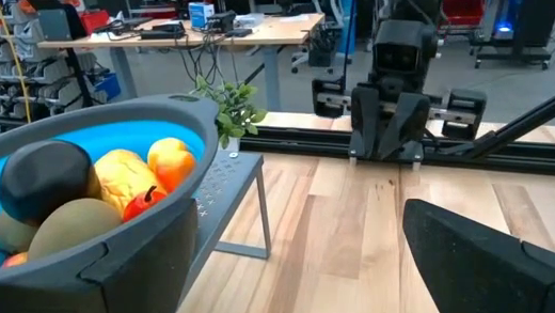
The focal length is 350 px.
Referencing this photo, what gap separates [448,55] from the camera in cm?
383.8

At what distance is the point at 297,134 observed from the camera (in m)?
0.699

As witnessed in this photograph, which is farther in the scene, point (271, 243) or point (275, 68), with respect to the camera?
point (275, 68)

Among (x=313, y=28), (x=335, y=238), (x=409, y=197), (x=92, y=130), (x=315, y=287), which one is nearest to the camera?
(x=92, y=130)

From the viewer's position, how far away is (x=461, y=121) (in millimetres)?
363

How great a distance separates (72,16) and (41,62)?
548 mm

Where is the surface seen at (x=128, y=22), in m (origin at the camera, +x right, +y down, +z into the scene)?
(-1.023, -0.916, 2.345)

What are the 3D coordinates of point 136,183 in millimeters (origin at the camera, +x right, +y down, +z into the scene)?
(-100, 19, 242)

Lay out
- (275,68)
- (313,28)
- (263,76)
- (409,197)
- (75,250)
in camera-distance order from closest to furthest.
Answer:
1. (75,250)
2. (409,197)
3. (313,28)
4. (275,68)
5. (263,76)

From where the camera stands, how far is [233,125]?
57.1 cm

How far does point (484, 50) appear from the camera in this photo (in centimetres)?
382.1

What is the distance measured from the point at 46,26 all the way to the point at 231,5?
2.708 m

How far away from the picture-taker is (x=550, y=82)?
2.998m

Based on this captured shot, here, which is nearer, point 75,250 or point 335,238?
point 75,250

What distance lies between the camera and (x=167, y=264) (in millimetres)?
83

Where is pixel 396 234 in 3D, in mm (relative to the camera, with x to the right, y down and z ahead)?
(160, 105, 465)

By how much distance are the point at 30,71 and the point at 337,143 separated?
277.2 centimetres

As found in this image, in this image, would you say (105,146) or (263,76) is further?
(263,76)

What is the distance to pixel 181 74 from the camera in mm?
3611

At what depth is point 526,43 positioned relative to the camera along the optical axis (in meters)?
3.394

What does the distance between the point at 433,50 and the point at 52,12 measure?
8.423 feet

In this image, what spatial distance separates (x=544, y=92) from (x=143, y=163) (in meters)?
3.489

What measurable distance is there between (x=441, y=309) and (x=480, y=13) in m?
4.619
